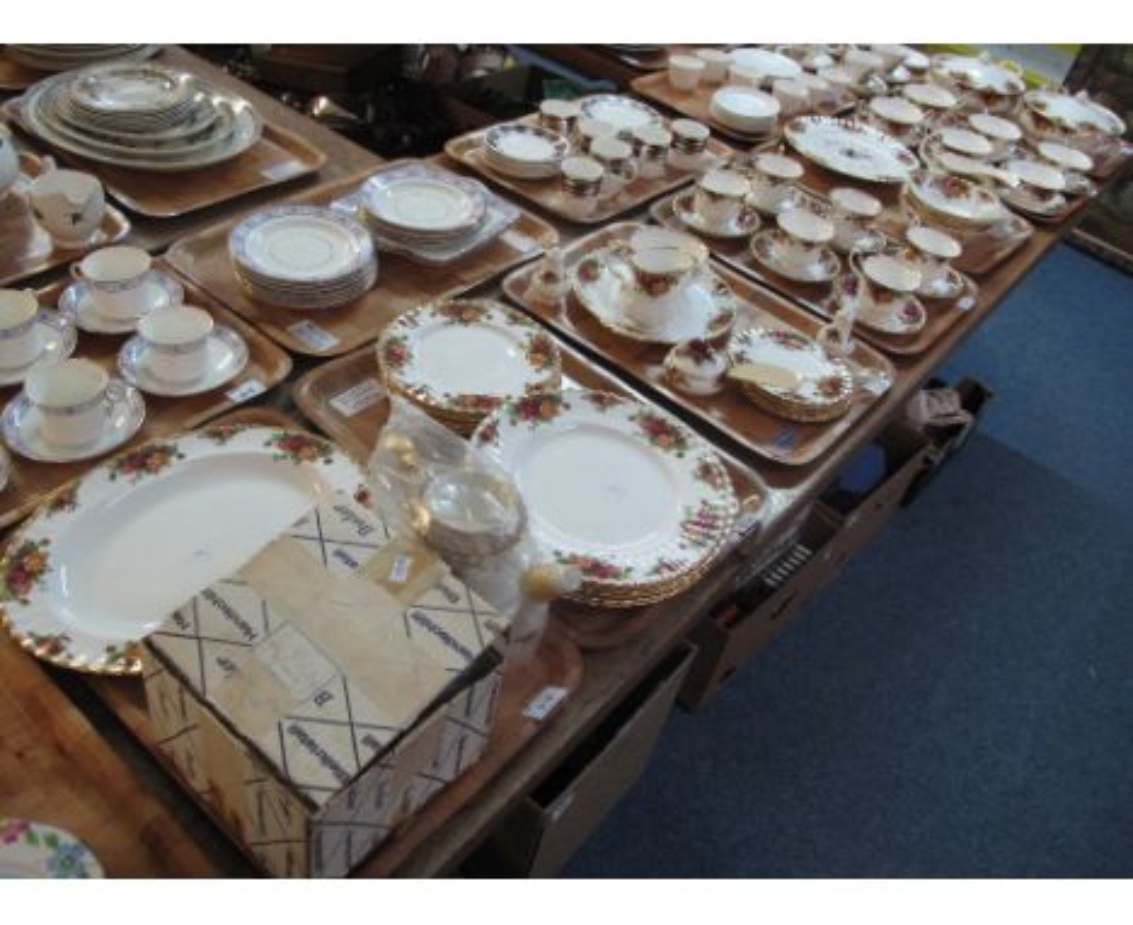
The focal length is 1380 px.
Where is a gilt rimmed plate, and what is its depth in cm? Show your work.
Pixel: (613, 487)
Edges: (492, 415), (720, 548)
Apparent span = sqrt((720 - 492)^2 + (548 - 415)^2) = 264 px
Real span: about 26.9 cm
Depth = focal length * real span / apparent span = 1380 * 26.9 / 264 = 140.6 cm
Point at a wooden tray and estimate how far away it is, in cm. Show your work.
Pixel: (579, 371)
Edges: (303, 376), (710, 570)
Apparent span = sqrt((710 - 303)^2 + (570 - 376)^2) = 451 px
Real span: about 47.8 cm
Depth = focal length * real span / apparent span = 1380 * 47.8 / 451 = 146.3 cm
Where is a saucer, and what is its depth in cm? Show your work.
Pixel: (202, 383)
Edges: (119, 371), (245, 357)
Apparent span = sqrt((245 - 119)^2 + (371 - 357)^2) = 127 px
Real span: about 13.6 cm
Depth = focal length * real span / apparent span = 1380 * 13.6 / 127 = 147.8 cm
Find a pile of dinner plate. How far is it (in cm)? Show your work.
Pixel: (141, 117)
Edges: (18, 105), (260, 129)
Apparent span = sqrt((260 - 18)^2 + (129 - 105)^2) = 243 px
Real span: about 31.4 cm
Depth = focal length * real span / apparent span = 1380 * 31.4 / 243 = 178.3 cm
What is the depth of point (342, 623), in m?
1.068
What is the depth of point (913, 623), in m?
2.221
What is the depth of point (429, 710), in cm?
105.4
